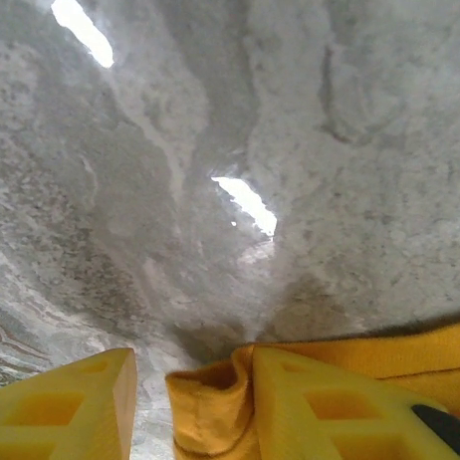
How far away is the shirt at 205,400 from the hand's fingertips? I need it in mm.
8 mm.
